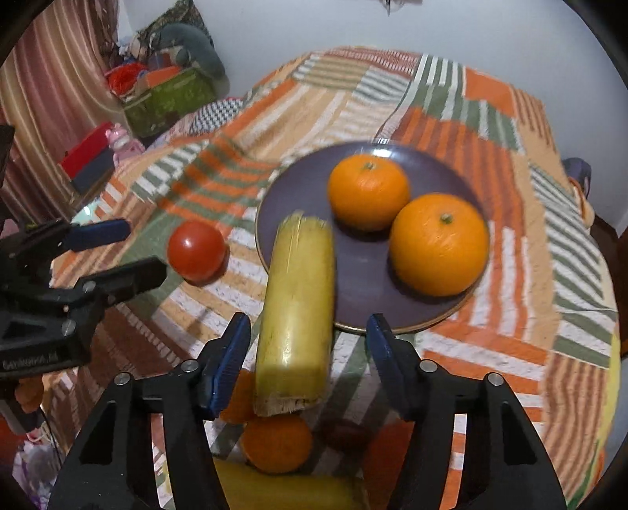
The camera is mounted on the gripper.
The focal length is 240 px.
From the viewpoint of this shot, is the point at 270,432 under 4.9 cm away? Answer yes or no.
no

Let me know the depth of the point at 507,320.
12.1 cm

What's the camera depth reading for the point at 354,405?
11.7 cm

Quick check: how far is the point at 507,320 from the point at 270,432?
16.4 cm

Out of the point at 125,178 and the point at 214,249, which is closer in?
the point at 214,249

How far is the point at 477,206 from me, looking through this camera?
16.4 cm

depth of the point at 170,302
17.5 cm

